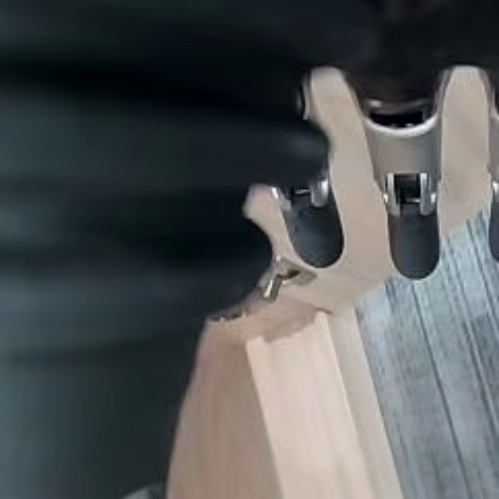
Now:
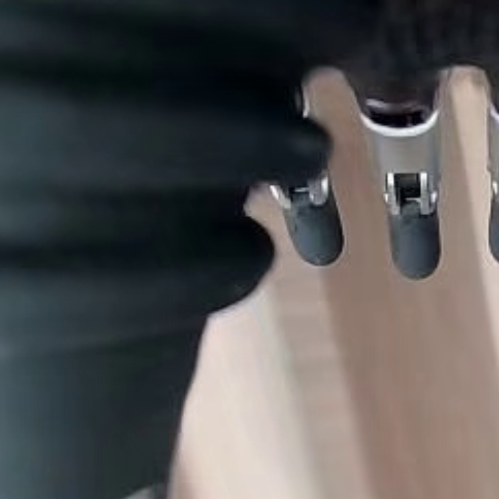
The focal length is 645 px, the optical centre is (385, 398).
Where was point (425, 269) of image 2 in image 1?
on the gripper
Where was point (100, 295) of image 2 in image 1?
on the gripper
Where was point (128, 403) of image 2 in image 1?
on the gripper
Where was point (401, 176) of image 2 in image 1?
on the gripper
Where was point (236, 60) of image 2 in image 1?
on the gripper
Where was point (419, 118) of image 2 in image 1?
on the gripper
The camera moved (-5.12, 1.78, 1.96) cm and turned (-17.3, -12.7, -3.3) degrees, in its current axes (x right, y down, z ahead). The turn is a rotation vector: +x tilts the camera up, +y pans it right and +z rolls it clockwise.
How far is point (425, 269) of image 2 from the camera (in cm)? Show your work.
Same point in image 1: it moves with the camera, so can't triangulate
Estimated depth ≈ 19.3 cm
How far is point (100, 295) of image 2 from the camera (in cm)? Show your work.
Same point in image 1: it moves with the camera, so can't triangulate
Estimated depth ≈ 5.4 cm
